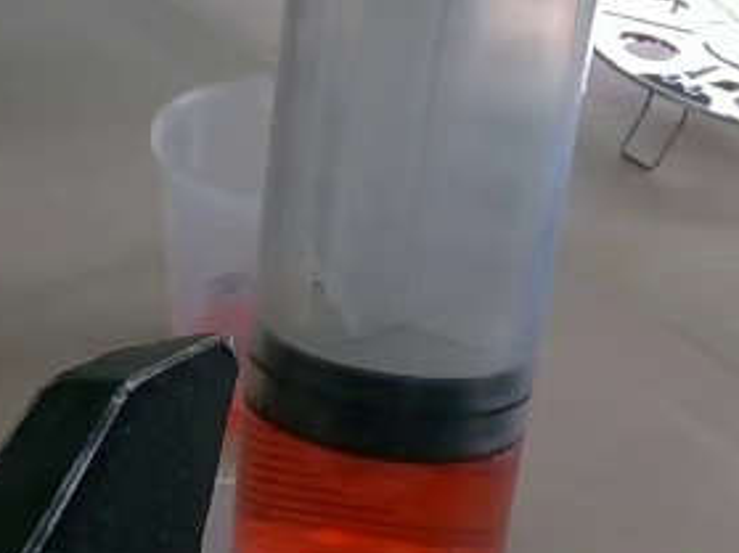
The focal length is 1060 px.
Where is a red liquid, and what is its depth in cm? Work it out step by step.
Position in the image: (345, 535)
Endpoints: (240, 506), (505, 543)
Apparent size = √((505 - 240)² + (543 - 506)²) = 268 px
Physical size ≈ 3.6 cm
Distance from the camera = focal length · physical size / apparent size = 1060 · 3.6 / 268 = 14.2 cm
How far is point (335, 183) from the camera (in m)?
0.124
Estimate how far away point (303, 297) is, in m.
0.129
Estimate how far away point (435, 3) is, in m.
0.114
